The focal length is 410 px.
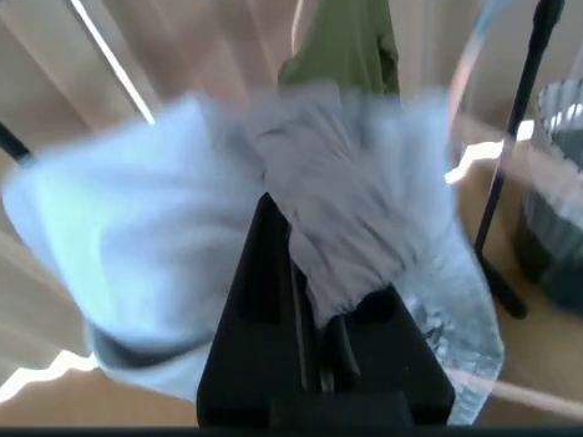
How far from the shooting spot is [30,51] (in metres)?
0.64

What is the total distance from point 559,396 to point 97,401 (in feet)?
4.26

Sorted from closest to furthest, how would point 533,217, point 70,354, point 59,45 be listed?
point 59,45 → point 533,217 → point 70,354

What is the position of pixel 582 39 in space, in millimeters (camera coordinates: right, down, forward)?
(815, -504, 1193)

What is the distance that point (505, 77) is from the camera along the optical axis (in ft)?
3.82

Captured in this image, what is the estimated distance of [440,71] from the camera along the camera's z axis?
1040mm

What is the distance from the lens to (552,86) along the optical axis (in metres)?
0.98

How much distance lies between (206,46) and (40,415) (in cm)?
129.2

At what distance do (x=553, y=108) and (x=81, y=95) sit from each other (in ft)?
3.46

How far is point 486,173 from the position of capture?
1394 millimetres

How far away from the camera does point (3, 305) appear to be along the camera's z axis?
3.372 feet

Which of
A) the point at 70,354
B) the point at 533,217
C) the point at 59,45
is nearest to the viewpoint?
the point at 59,45

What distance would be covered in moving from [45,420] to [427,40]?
154.9 centimetres

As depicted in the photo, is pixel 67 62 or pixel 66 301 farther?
pixel 66 301

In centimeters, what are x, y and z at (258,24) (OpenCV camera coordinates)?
(-6.5, -36.6, 76.6)

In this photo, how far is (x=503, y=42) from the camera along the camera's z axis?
1064 millimetres

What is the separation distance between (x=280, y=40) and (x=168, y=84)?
0.780ft

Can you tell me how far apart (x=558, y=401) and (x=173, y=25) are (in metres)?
1.19

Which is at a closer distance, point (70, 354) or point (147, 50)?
point (147, 50)

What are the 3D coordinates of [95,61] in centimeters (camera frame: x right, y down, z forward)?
(-33.2, -26.5, 66.9)

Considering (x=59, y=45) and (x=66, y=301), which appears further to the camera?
(x=66, y=301)

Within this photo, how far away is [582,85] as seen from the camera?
97.6cm

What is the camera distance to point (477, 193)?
1.37 m
